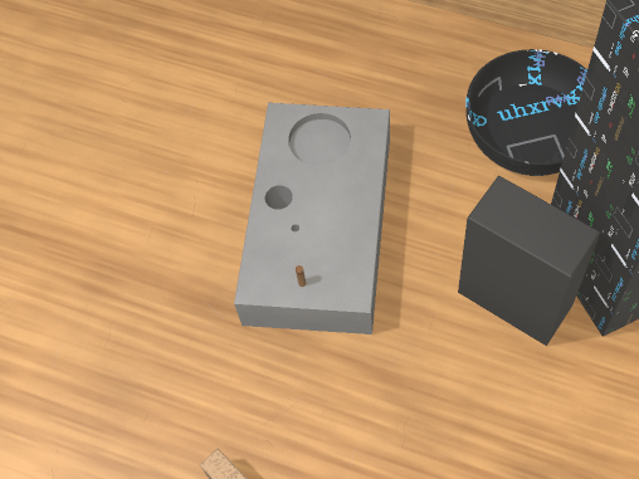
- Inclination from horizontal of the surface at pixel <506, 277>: 90°
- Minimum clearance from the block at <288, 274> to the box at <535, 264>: 4.9 cm
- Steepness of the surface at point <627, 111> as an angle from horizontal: 90°
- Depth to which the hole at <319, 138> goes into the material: 0.7 cm
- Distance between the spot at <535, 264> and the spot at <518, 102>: 18.0 cm
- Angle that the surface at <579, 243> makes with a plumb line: 90°
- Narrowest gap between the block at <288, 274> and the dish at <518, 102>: 4.8 cm
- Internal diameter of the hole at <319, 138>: 3.9 cm
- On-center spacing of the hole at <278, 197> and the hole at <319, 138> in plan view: 4.7 cm
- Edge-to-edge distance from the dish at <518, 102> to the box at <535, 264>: 5.2 cm
